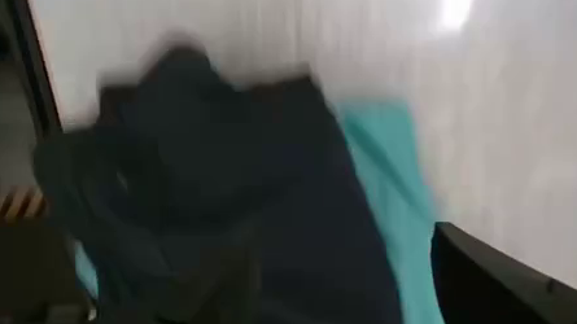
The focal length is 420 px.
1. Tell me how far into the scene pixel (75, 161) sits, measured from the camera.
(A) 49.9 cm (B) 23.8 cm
B
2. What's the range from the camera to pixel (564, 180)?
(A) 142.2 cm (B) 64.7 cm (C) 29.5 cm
C
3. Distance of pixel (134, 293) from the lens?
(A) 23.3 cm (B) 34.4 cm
A
